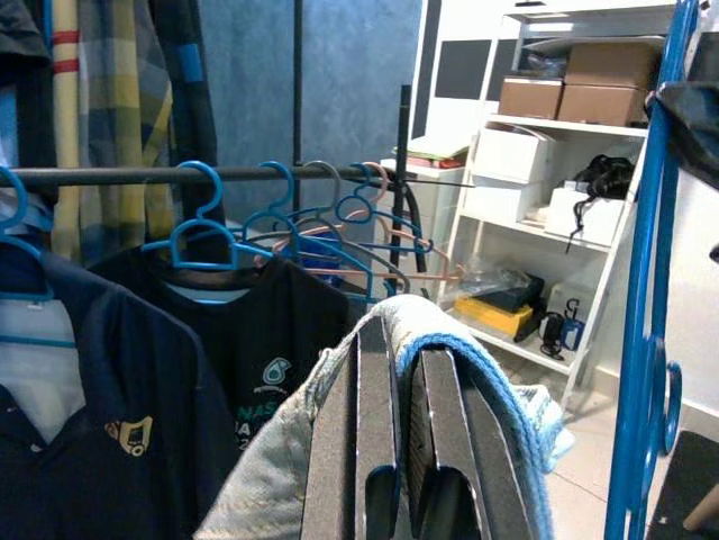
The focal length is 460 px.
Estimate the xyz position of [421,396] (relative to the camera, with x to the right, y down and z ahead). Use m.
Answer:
(0.011, 0.023, 0.081)

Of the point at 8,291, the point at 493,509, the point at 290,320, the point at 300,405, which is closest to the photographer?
the point at 493,509

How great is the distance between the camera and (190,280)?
0.55 m

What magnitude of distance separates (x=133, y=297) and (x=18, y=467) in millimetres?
226

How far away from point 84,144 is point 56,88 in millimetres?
61

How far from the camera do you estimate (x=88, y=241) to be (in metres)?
0.55

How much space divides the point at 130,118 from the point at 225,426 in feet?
1.24

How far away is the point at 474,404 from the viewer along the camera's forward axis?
7.9 cm

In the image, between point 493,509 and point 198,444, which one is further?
point 198,444

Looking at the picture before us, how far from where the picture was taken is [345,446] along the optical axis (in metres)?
0.07

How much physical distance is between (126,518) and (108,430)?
10.6cm

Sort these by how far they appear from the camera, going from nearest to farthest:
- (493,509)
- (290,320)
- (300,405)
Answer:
(493,509) → (300,405) → (290,320)

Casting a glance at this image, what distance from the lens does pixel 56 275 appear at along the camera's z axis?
415 millimetres

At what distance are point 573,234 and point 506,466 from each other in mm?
1581

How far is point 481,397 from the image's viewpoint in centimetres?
8.1

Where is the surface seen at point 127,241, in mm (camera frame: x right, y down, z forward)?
(-293, -32, 566)

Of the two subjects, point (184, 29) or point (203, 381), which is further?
point (184, 29)

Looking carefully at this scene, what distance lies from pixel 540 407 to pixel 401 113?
681mm

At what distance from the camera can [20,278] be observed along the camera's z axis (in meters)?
0.42

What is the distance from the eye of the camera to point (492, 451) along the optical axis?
72 mm

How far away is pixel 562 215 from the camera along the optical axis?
4.952 ft

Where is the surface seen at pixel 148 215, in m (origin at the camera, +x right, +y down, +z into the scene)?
(-0.279, -0.068, 0.592)
